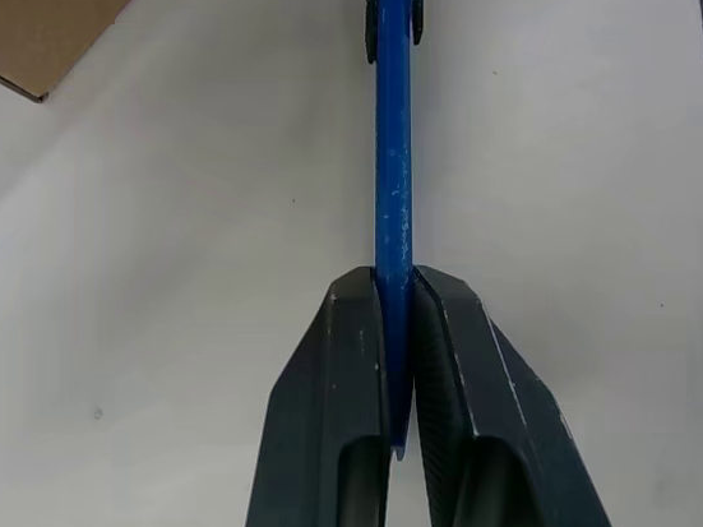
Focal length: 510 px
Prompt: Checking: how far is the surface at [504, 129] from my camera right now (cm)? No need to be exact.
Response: 10cm

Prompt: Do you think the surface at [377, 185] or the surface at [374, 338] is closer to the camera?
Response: The surface at [374, 338]

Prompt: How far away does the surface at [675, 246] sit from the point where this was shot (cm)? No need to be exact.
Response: 9cm

